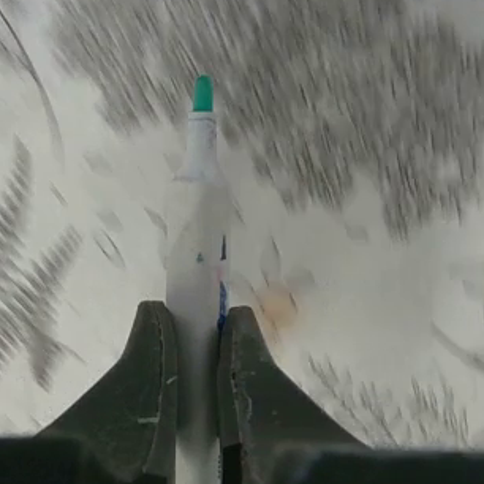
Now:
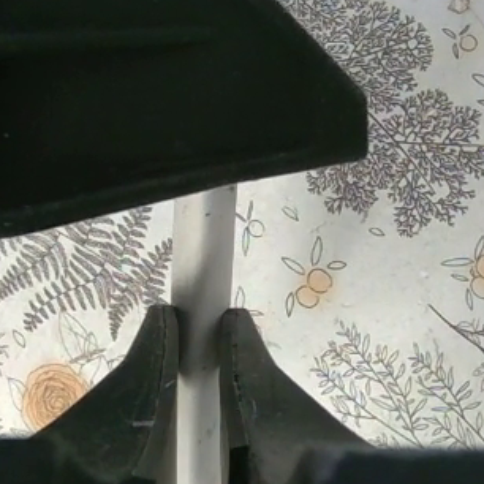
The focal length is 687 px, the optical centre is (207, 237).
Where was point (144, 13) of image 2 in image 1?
moved
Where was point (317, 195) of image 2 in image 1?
[267, 180]
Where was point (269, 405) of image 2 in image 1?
on the gripper
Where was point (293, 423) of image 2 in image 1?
on the gripper
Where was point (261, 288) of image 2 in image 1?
hidden
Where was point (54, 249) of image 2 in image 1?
out of view
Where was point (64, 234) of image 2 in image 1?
out of view
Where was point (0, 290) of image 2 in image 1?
out of view
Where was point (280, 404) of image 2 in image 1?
on the gripper
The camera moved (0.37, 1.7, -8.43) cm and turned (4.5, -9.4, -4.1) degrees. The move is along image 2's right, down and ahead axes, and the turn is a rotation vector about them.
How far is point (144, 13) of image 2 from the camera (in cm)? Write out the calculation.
In image 1: it moved, so can't triangulate
Estimated depth ≈ 10.1 cm
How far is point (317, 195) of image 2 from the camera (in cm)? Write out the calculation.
In image 1: (267, 180)
Lens distortion: small
Corrected for the turn = (267, 180) rotated by (-4.5, 9.4, 4.1) degrees = (385, 242)
Parallax in x = 385 − 317 = 68 px
Pixels from centre = 385 − 207 = 178 px
Depth = (focal length × move right − pixels from centre × move ahead) / parallax = (687 × 0.37 − 178 × (-8.43)) / 68 = (254.19 − (-1500.54)) / 68 = 1754.73 / 68 = 25.8 cm
